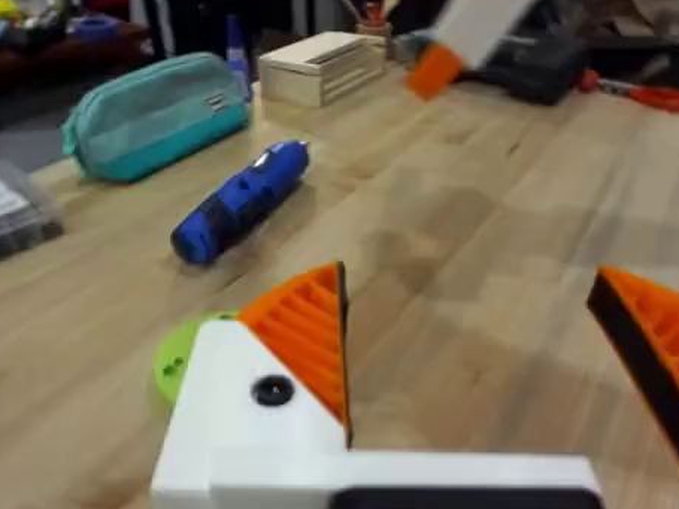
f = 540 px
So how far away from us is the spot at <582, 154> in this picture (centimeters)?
Depth: 66.8 centimeters.
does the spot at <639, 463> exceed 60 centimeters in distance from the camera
No
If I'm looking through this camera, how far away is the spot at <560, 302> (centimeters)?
The camera is 44.4 centimeters from the spot at <560, 302>.
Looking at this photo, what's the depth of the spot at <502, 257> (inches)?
19.4 inches or so.
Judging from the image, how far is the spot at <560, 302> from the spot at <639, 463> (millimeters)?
The distance is about 147 millimeters.
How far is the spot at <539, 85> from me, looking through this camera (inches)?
That's 30.4 inches.
